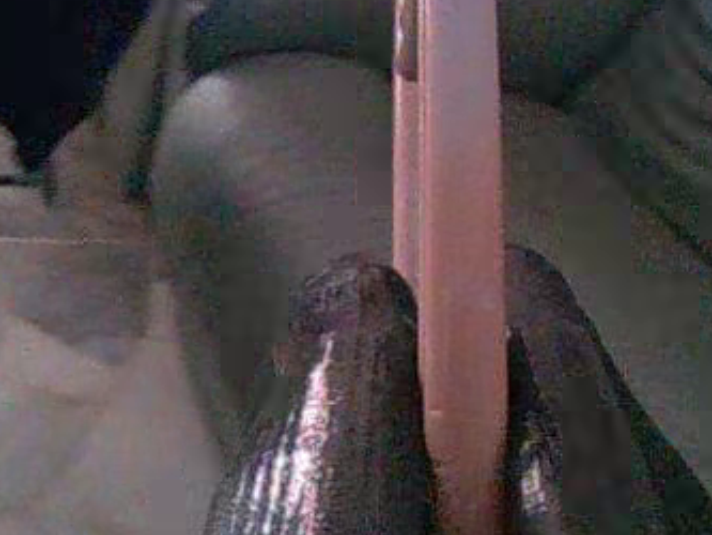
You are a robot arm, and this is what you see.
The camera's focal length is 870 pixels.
Operator: Give me the direct distance from point [514, 362] to point [321, 307]. Use centimeters.
Robot: 1.7 centimetres
Operator: how far between point [187, 403] and point [612, 99]
Use centimeters.
Robot: 59.5 centimetres
Operator: What distance is point [612, 99] from the camera at? Use centimeters.
Robot: 96.2 centimetres
Operator: Could you tell me how far apart point [494, 264] and point [524, 343] really are? Use centimeters.
Robot: 0.7 centimetres
Operator: Estimate how far from the lens point [494, 264] is. Use centimeters.
Robot: 6.8 centimetres
Operator: Depth of point [20, 272] from the viewer? Use centimeters.
Robot: 109.1 centimetres
Operator: What is the distance between the camera and point [514, 362]? Use centimeters.
Robot: 6.8 centimetres
